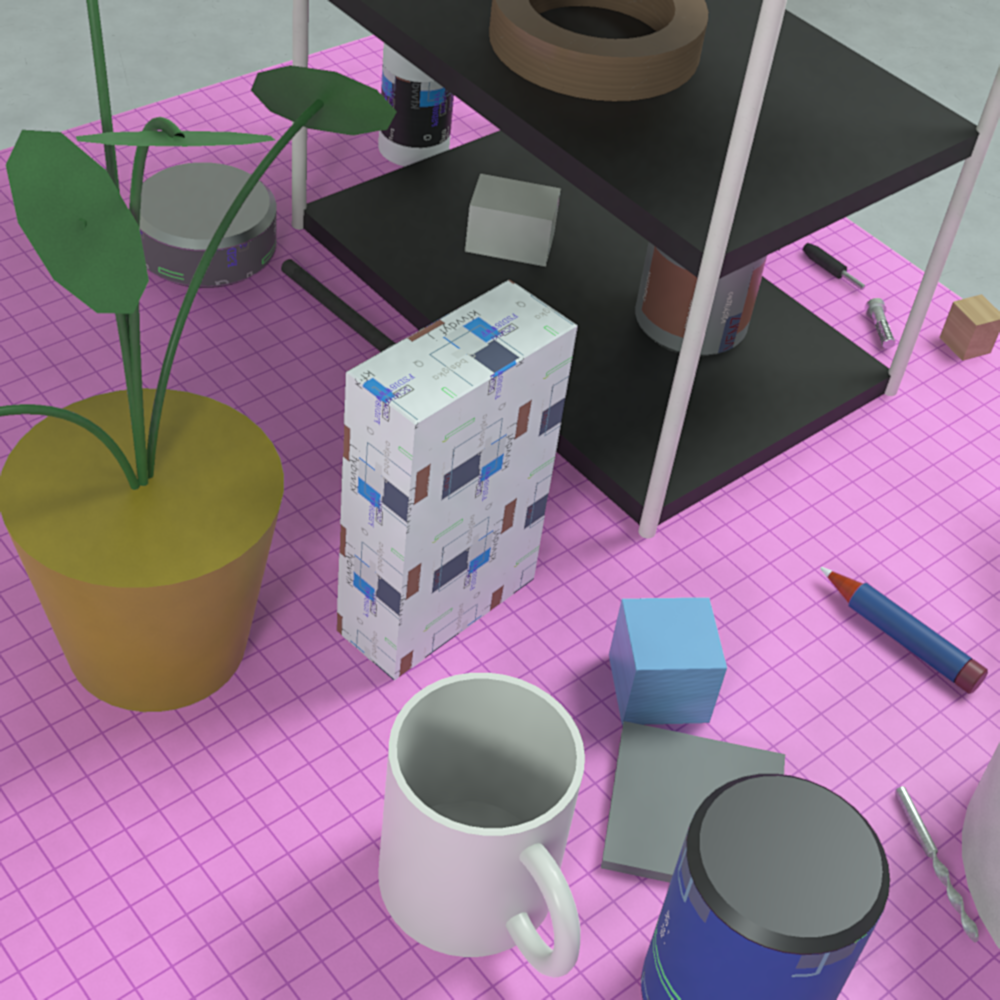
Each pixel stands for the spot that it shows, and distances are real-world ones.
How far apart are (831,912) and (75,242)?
1.141ft

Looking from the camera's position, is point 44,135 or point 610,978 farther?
point 610,978

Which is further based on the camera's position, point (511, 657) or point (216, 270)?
point (216, 270)

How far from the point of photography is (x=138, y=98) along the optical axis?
2.194m

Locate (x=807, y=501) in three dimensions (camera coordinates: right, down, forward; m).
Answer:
(0.165, 0.001, 0.852)

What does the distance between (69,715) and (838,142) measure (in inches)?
17.90

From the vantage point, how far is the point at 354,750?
0.711 metres

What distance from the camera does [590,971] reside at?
2.124ft

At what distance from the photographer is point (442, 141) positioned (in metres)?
1.029

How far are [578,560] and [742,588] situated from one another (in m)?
0.084

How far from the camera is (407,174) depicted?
1003mm

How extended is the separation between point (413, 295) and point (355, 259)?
0.049 meters

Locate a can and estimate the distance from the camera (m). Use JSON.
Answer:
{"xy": [194, 218], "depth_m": 0.915}

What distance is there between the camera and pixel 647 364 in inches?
35.29

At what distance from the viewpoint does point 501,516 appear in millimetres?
725

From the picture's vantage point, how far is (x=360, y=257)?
3.081 feet

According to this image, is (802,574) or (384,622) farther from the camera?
(802,574)

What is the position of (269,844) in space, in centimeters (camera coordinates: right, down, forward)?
(-9.8, 14.7, 67.4)
